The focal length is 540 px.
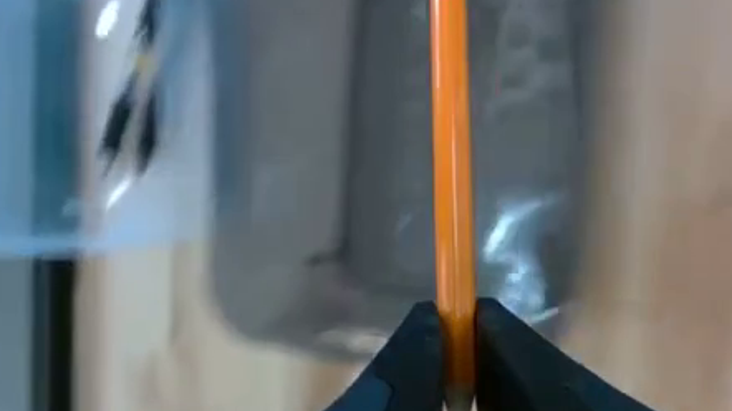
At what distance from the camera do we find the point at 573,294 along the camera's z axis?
0.723ft

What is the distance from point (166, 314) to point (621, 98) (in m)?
0.28

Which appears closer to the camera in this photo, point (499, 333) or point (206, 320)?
point (499, 333)

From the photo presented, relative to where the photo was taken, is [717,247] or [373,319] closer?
[717,247]

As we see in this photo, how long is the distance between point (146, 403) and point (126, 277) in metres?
0.08

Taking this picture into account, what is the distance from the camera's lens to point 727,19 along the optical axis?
7.89 inches

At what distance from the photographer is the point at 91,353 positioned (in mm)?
371

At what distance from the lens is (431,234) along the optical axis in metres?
0.25

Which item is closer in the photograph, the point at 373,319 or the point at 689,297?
the point at 689,297

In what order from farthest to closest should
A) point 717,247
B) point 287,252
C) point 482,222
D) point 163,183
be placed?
point 163,183
point 287,252
point 482,222
point 717,247

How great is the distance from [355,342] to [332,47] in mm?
147

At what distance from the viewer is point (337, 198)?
0.28 meters

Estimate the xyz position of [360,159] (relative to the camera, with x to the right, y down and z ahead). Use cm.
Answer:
(-0.2, -2.3, 27.3)

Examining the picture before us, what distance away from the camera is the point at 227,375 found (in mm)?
311

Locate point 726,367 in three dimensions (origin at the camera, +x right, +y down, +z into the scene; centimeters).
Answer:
(13.8, 6.2, 19.1)

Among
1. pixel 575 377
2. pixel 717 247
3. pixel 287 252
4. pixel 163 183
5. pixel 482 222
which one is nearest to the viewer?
pixel 575 377

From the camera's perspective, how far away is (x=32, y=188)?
13.46 inches

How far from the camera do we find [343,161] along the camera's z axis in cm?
27.7

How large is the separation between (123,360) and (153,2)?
0.748 ft

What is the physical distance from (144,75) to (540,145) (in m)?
0.25

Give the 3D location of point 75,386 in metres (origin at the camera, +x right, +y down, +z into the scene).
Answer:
(-0.201, 0.126, 0.379)

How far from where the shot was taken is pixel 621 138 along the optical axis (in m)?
0.22

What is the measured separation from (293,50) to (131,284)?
0.19m
